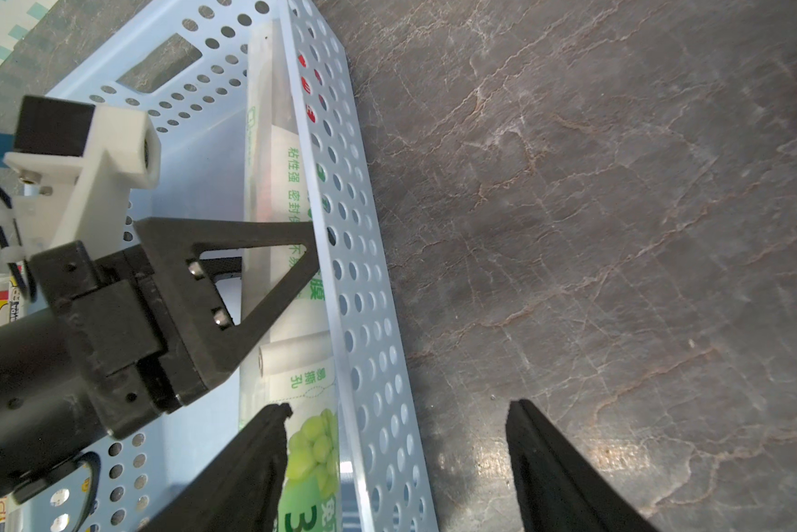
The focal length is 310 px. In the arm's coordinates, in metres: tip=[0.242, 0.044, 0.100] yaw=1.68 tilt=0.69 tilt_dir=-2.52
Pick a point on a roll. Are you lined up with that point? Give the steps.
Roll: at (311, 448)
Spot straight below the gripper: (455, 365)
Error right in the image ≈ -0.056 m
Error up in the image ≈ -0.028 m
Image right, in the arm's axes = (cos(yaw), sin(yaw)) = (cos(1.68), sin(1.68)) = (-0.109, 0.994)
Image up, in the arm's axes = (-sin(yaw), cos(yaw)) = (-0.994, -0.109)
Move = error right × image right + error up × image up = -0.056 × (-0.109, 0.994) + (-0.028) × (-0.994, -0.109) = (0.034, -0.053) m
New position = tip + move = (0.242, 0.044) + (0.034, -0.053) = (0.276, -0.009) m
Length of the move = √(0.034² + (-0.053)²) = 0.063 m
Lined up (within 0.02 m)? 0.063 ≥ 0.02, so no
